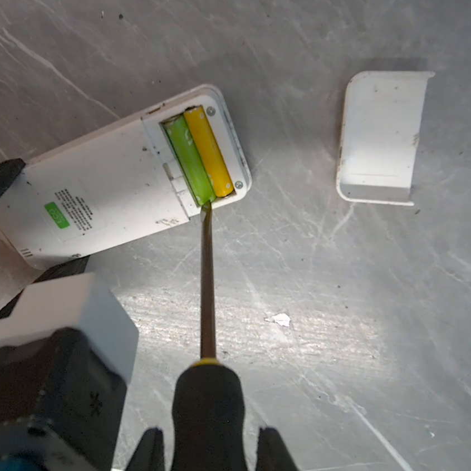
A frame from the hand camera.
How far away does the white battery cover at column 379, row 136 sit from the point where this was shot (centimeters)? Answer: The white battery cover at column 379, row 136 sits about 18.1 cm away.
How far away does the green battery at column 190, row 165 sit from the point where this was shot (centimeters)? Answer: The green battery at column 190, row 165 sits about 18.1 cm away.
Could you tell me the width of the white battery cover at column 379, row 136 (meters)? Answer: 0.037 m
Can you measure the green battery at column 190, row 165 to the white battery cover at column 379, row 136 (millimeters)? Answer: I get 92 mm.
